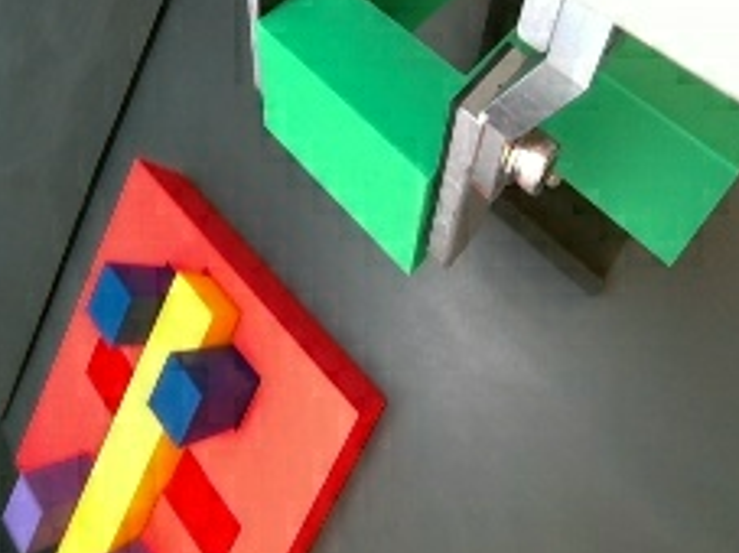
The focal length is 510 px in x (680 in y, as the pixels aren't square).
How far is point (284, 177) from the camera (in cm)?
40.0
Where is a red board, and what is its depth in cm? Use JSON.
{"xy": [310, 418], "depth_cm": 31.8}
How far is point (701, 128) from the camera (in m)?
0.14
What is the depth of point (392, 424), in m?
0.35
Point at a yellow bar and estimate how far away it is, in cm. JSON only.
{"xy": [138, 463], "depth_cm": 34.1}
